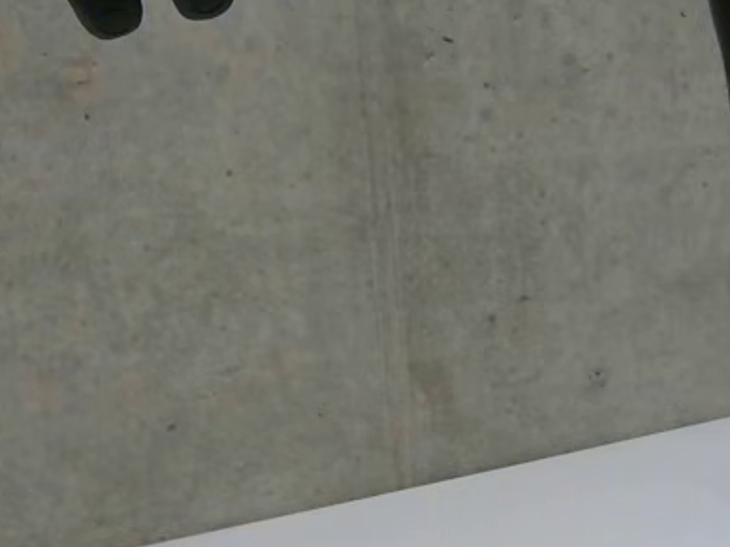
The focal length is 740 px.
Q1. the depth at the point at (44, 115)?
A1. 618 mm

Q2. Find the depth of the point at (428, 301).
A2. 713 mm

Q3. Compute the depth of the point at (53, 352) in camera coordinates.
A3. 644 mm

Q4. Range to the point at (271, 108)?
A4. 657 mm

